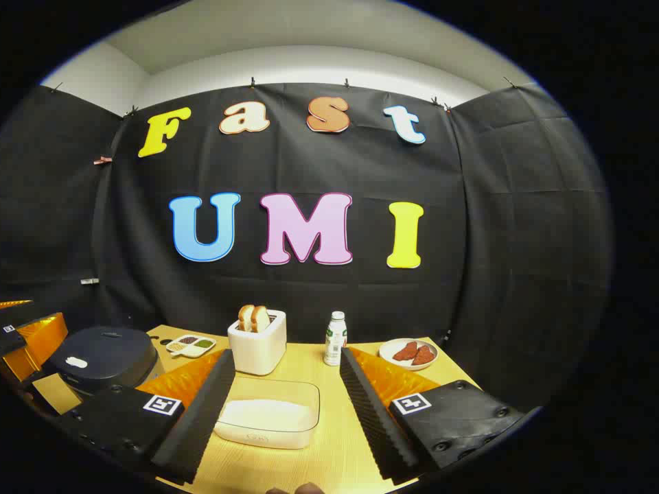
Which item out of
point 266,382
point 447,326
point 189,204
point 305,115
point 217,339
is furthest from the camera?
point 447,326

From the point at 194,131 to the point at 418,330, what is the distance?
154.7cm

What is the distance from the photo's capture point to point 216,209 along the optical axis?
814 millimetres

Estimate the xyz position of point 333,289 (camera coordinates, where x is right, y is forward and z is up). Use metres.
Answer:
(0.022, 0.903, -0.201)

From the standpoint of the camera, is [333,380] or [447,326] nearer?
[333,380]

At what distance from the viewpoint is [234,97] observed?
81.7 centimetres

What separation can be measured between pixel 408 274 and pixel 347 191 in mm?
498

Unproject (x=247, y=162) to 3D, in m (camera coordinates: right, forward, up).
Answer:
(-0.338, 0.842, 0.418)

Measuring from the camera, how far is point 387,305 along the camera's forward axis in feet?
3.082

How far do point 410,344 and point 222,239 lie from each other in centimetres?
87.4

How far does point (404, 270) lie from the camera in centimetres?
95.3

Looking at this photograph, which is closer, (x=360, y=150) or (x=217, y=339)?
(x=217, y=339)

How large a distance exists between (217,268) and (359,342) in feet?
2.396

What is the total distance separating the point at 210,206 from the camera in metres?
0.809

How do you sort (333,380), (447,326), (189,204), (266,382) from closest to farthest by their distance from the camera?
(266,382)
(333,380)
(189,204)
(447,326)

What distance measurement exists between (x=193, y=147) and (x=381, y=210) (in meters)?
0.913

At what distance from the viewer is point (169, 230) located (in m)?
0.762

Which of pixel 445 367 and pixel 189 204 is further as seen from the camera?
pixel 189 204

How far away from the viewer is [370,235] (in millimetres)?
931

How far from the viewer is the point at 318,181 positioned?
2.946ft

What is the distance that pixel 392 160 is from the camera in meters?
0.955

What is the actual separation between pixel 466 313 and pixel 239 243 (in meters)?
1.145

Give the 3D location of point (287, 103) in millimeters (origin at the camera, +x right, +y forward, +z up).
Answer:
(-168, 876, 820)
